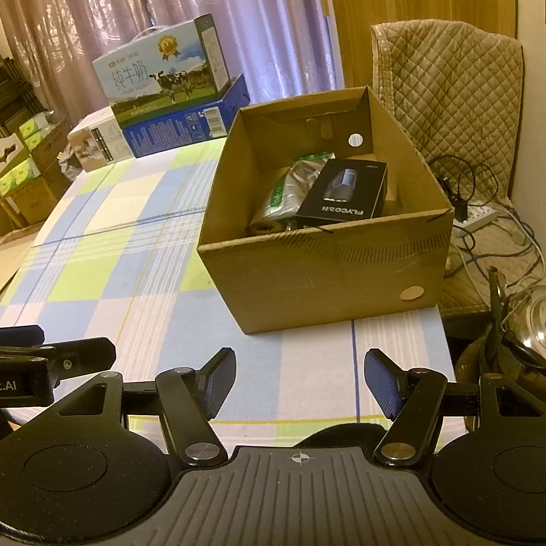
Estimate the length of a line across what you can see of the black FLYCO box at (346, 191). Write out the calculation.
Real span ~ 8.9 cm
Endpoints: (308, 193), (386, 189)
Apparent span = sqrt((386 - 308)**2 + (193 - 189)**2) = 78 px
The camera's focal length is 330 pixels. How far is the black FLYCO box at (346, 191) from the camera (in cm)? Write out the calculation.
Distance = focal length * real span / apparent span = 330 * 8.9 / 78 = 37.7 cm
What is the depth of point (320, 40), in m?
1.288
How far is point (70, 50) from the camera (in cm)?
122.0
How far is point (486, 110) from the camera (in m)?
0.706
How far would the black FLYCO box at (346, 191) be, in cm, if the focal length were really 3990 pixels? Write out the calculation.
Distance = focal length * real span / apparent span = 3990 * 8.9 / 78 = 455.3 cm
